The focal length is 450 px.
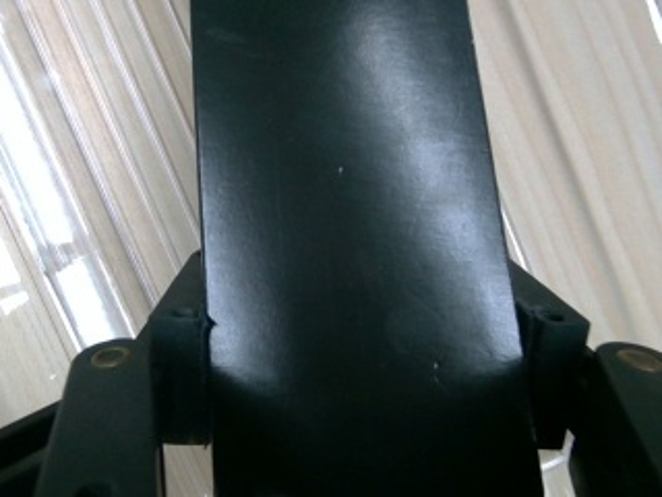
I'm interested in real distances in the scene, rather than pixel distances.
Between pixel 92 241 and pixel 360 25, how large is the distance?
0.107 metres

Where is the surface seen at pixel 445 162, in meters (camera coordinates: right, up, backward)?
(0.019, 0.015, -0.077)

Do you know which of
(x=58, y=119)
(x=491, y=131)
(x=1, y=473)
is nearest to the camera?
(x=1, y=473)

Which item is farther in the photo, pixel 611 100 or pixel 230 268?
pixel 611 100

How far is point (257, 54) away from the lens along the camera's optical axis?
0.255ft

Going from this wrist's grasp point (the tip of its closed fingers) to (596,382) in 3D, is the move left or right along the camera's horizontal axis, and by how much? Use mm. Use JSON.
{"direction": "right", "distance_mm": 38}

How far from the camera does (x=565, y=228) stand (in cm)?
17.0

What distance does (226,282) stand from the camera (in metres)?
0.072

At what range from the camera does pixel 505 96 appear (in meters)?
0.165

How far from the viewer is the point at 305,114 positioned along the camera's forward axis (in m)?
0.077

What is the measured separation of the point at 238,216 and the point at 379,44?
39 millimetres

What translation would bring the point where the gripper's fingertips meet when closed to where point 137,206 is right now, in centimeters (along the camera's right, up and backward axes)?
(-6.5, 2.0, -2.9)

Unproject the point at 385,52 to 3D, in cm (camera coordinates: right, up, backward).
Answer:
(1.0, 3.4, -7.9)

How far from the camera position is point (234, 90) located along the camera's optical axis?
0.077 meters

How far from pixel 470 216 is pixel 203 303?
0.152ft

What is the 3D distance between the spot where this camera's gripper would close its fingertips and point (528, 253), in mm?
88

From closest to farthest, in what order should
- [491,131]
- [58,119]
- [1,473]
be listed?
1. [1,473]
2. [58,119]
3. [491,131]

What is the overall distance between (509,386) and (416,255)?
0.082 feet

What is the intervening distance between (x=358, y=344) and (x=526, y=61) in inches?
5.64

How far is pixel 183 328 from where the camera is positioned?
70 mm

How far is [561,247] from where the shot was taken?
0.555 ft

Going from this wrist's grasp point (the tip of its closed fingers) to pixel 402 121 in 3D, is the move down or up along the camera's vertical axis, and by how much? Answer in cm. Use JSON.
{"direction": "up", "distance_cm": 2.8}

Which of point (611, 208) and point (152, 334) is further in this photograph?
point (611, 208)

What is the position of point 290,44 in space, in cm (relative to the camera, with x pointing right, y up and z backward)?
(-0.7, 3.6, -7.8)

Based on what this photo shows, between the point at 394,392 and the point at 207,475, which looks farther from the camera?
the point at 207,475

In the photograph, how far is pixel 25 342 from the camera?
0.135 m

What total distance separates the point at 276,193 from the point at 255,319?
0.021 m
